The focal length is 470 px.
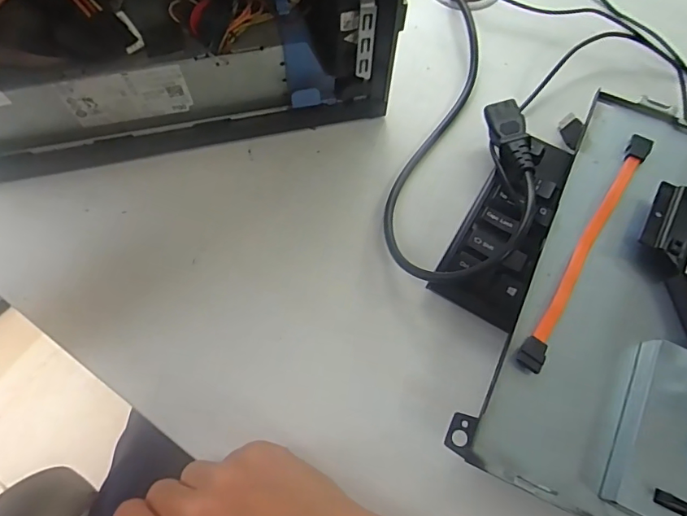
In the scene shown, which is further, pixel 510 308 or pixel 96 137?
pixel 96 137

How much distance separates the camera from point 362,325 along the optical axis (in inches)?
12.17

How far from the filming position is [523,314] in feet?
0.903

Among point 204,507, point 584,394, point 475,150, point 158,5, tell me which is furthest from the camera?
point 475,150

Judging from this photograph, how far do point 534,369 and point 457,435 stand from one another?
0.057 meters

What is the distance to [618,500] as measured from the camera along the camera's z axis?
0.774 feet

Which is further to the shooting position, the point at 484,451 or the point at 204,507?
the point at 484,451

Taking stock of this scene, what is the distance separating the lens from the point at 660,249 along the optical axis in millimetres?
276

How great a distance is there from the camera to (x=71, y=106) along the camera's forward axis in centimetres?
30.8

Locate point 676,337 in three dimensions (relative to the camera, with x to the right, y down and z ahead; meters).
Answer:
(0.198, 0.047, 0.277)

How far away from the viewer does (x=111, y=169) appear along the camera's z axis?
34.4 cm

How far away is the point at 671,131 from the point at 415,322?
0.726ft

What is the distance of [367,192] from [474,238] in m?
0.086

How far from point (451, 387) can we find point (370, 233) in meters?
0.117

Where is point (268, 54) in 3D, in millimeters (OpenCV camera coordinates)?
(-49, -133, 304)

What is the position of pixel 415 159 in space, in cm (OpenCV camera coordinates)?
(5.4, -7.4, 35.1)

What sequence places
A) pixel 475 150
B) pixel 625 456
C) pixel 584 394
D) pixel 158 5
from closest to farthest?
1. pixel 625 456
2. pixel 584 394
3. pixel 158 5
4. pixel 475 150

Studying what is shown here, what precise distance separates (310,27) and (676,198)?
252mm

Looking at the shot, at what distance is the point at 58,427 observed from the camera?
109.1 centimetres

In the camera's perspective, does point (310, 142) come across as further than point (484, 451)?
Yes

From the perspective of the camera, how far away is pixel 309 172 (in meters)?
0.353

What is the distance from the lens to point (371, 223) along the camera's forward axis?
333 millimetres

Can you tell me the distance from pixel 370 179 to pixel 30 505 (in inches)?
17.97
